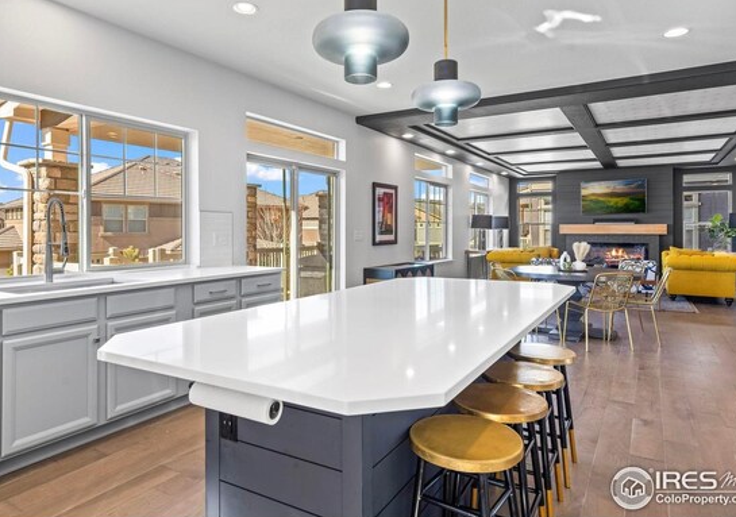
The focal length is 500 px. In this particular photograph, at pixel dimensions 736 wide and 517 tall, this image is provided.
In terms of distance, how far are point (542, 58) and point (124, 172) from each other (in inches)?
140

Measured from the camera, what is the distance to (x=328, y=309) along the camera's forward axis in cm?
224

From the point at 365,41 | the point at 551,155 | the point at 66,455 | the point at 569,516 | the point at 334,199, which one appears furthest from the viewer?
the point at 551,155

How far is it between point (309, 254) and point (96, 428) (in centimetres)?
312

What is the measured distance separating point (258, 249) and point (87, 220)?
1.78 m

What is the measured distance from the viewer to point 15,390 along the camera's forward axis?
2451mm

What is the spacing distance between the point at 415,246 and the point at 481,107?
2840mm

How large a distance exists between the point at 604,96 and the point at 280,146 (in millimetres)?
3332

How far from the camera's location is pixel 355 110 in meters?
5.98

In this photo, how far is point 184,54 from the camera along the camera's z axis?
3.96 meters

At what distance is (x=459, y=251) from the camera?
963cm

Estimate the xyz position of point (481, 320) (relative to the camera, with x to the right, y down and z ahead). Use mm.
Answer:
(444, 243, 1991)

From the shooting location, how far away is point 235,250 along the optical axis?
178 inches

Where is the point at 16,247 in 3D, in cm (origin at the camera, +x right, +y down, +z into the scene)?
(-222, -7, 305)

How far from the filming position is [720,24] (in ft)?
11.9

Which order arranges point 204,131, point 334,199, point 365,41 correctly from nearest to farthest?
point 365,41 → point 204,131 → point 334,199

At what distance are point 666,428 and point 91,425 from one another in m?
3.43

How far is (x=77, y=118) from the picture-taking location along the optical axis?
11.0 feet

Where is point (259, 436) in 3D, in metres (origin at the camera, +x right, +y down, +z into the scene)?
(-0.35, 0.57, 1.59)

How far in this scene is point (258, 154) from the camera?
4.76m

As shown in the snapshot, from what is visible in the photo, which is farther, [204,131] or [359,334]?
[204,131]

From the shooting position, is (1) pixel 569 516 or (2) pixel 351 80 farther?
(1) pixel 569 516

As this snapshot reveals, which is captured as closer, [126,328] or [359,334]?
[359,334]
